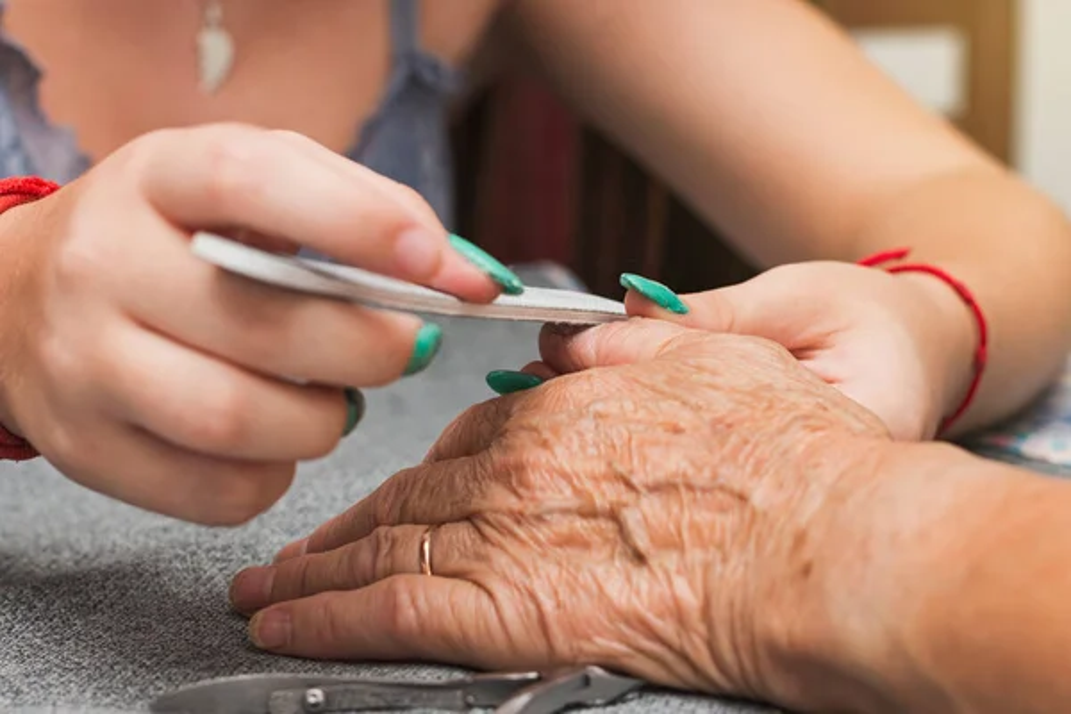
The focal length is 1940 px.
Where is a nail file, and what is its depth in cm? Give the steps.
Position in the image: (398, 290)
Opposite edges: (195, 254), (623, 318)
Size in the image = sqrt((623 - 195)^2 + (318 - 254)^2) = 433 px
Real size: about 12.0 cm
Distance = focal length * real size / size in the image = 1940 * 12.0 / 433 = 53.8 cm
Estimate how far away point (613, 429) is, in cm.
60.9
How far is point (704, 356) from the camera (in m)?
0.63
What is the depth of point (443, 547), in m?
0.61
